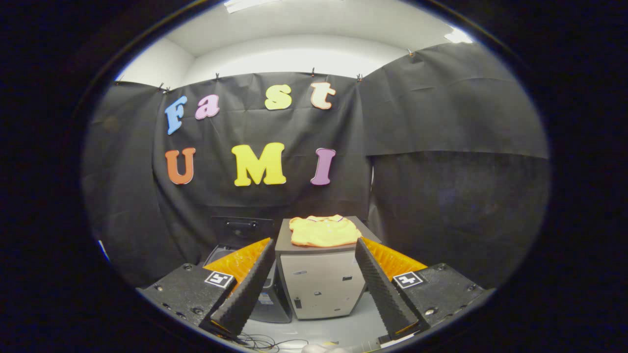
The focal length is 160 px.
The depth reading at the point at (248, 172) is 98.2 cm.
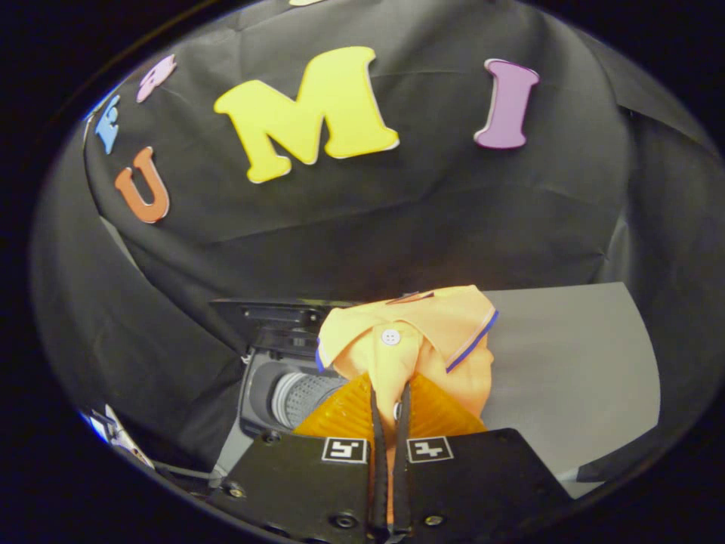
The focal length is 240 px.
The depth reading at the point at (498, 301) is 28.3 cm.
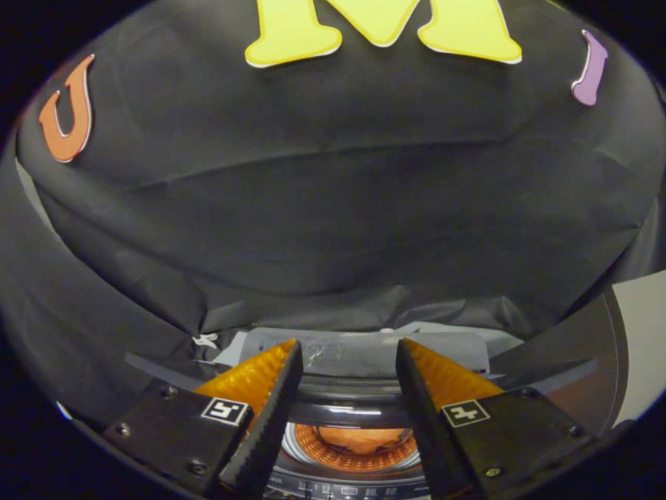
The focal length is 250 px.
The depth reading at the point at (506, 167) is 36.9 cm.
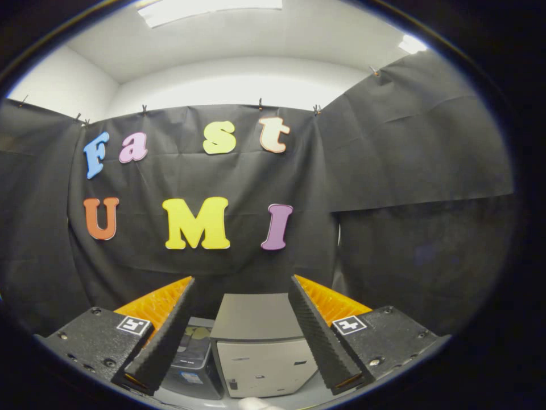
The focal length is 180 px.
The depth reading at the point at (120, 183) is 79.2 cm.
